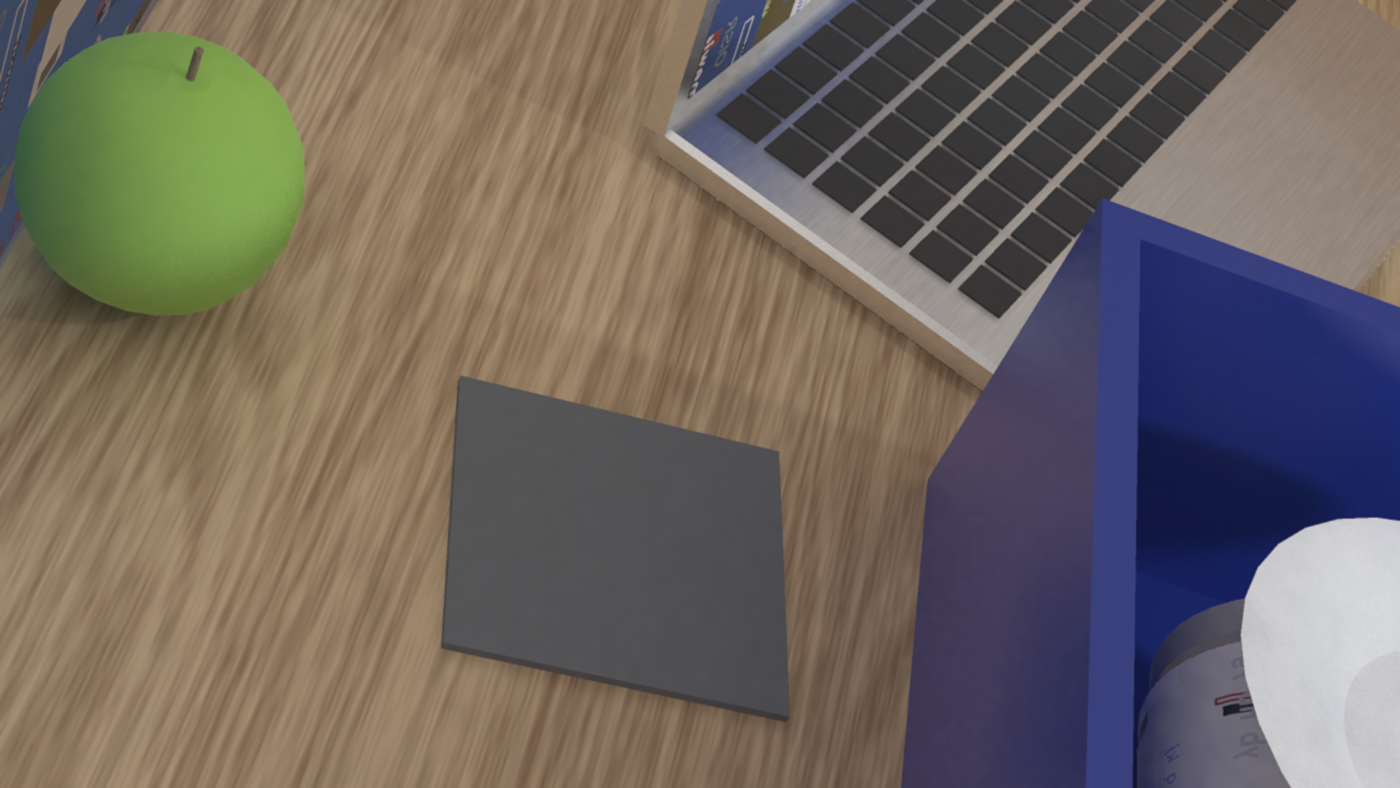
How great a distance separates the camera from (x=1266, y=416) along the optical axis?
32.50 inches

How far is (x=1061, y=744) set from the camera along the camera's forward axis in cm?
67.3

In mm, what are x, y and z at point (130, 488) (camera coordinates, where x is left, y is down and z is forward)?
(148, 25, 766)

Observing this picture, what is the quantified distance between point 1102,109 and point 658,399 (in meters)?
0.235

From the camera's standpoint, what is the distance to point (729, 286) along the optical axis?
0.901 meters

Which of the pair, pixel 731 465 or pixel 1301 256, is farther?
pixel 1301 256

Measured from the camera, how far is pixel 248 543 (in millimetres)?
768

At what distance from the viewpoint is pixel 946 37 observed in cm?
100.5

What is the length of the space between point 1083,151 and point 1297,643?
285 mm

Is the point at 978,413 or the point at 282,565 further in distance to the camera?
the point at 978,413

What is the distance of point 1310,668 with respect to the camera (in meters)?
0.743

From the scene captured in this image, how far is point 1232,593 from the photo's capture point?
0.876 meters

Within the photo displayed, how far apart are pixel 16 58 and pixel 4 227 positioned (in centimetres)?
17.5

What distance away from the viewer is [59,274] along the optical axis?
0.788 m

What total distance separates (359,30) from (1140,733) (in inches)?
13.01

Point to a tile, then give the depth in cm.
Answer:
(616, 551), 80.8 cm

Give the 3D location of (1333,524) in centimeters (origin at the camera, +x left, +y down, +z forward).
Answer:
(-16.9, 3.5, 78.5)

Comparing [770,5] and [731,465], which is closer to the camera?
[731,465]
